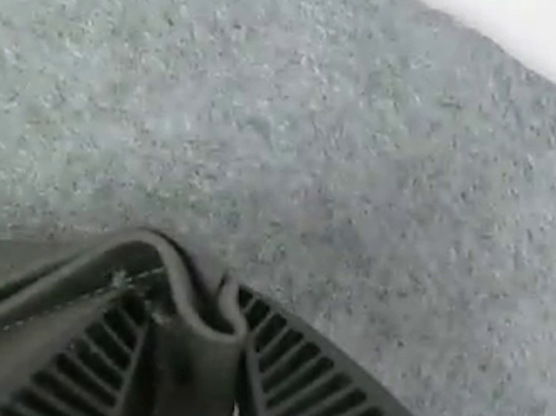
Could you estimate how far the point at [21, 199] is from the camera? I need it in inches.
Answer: The camera is 10.7 in from the point at [21, 199].
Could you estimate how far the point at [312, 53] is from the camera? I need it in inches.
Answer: The camera is 12.9 in from the point at [312, 53].
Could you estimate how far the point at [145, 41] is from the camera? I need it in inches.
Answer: The camera is 11.9 in from the point at [145, 41].
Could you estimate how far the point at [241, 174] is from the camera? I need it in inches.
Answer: The camera is 12.0 in from the point at [241, 174].
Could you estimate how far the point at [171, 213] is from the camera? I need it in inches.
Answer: The camera is 11.5 in from the point at [171, 213].
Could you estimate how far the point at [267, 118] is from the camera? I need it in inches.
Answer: The camera is 12.3 in from the point at [267, 118].
